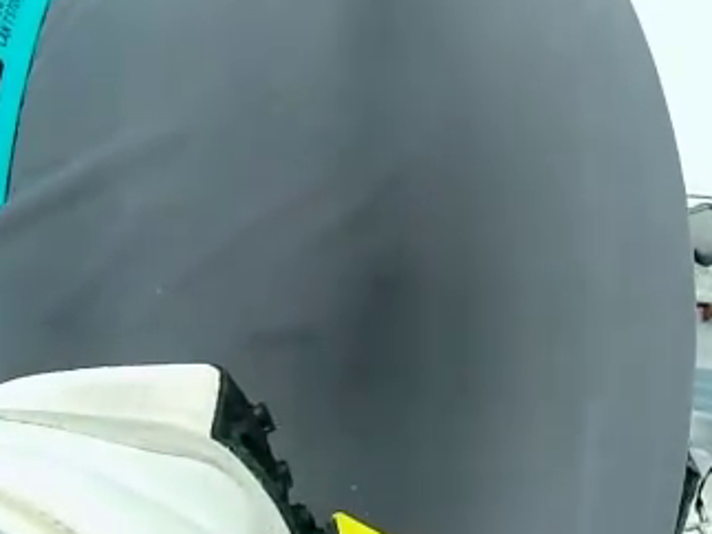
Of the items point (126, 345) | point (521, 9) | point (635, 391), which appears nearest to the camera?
point (126, 345)

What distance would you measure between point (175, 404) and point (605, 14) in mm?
554

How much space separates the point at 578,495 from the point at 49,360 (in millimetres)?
475

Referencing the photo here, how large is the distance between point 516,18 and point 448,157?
185 mm

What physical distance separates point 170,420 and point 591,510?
1.301 ft

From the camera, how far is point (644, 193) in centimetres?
38.3

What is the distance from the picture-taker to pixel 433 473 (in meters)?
0.336

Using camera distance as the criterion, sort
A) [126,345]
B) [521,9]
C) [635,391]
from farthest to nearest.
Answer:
[521,9], [635,391], [126,345]

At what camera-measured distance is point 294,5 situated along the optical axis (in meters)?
0.382

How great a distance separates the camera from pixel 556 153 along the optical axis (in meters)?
0.379

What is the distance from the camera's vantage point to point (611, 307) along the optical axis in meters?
0.365

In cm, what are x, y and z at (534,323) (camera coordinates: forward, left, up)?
(35.7, -14.6, -4.1)

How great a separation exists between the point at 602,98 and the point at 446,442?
355 mm

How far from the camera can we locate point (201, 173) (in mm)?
353

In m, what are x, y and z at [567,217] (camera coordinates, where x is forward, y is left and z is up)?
(0.372, -0.182, 0.047)

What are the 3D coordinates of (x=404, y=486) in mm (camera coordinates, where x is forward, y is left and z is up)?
(333, -41, -168)

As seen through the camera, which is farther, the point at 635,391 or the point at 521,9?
the point at 521,9

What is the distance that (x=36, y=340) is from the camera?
0.324m

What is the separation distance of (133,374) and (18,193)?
0.345 metres

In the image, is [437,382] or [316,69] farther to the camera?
[316,69]

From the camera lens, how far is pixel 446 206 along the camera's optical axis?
0.364 metres

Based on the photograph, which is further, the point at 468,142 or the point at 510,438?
the point at 468,142

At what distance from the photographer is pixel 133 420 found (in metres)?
0.100
